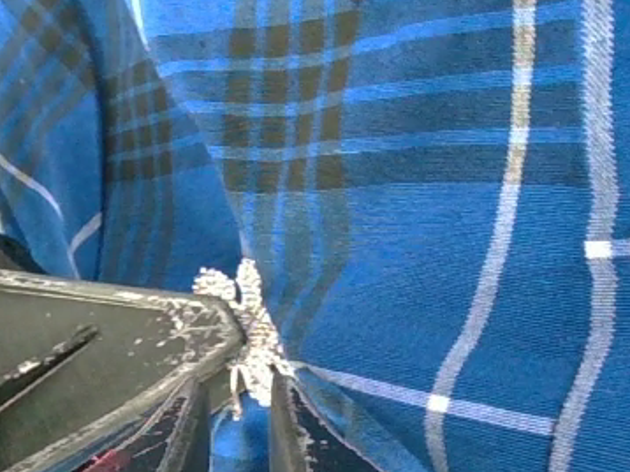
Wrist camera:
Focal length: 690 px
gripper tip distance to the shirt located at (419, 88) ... 7 cm
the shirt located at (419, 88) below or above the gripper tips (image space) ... above
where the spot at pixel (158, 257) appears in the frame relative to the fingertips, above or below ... above
